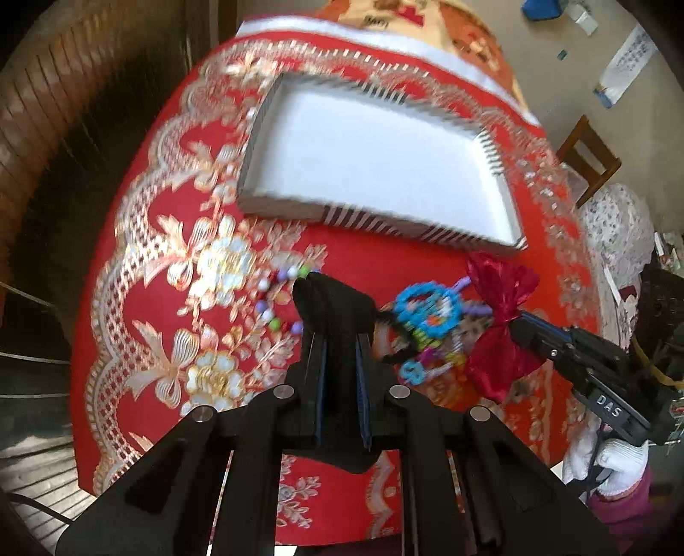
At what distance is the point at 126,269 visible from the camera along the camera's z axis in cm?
19.0

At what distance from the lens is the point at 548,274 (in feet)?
1.04

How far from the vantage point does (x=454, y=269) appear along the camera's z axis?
26.9 cm

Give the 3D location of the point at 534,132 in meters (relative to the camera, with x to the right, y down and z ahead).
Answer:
(0.474, -0.358, 0.430)

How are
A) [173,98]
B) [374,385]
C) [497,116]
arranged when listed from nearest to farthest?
1. [374,385]
2. [173,98]
3. [497,116]

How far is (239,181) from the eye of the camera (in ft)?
0.66

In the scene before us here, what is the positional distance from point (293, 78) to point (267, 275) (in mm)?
278

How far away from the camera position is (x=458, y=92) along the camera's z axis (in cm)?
36.9

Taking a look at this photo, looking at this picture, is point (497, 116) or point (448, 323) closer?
point (448, 323)

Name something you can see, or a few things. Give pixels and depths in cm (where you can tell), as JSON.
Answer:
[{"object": "striped tray", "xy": [376, 223], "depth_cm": 23.6}, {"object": "multicoloured bead bracelet", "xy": [278, 300]}]

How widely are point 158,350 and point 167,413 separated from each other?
0.177 ft

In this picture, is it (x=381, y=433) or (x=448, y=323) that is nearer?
(x=381, y=433)

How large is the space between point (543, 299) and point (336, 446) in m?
0.36

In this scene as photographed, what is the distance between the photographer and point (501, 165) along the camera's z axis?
1.000 ft

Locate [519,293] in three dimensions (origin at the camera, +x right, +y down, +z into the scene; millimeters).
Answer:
(131, 10, 159)

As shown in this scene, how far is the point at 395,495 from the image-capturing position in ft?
0.60

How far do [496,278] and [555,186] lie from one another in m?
0.51

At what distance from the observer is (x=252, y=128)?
22.1cm
